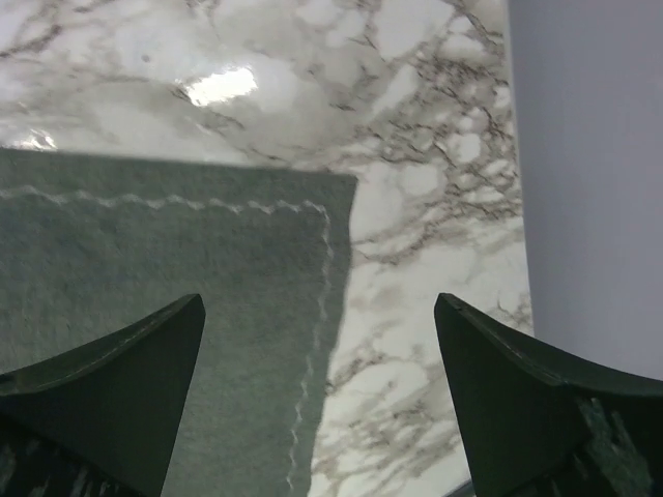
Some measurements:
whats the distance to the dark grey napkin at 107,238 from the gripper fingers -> 142 millimetres
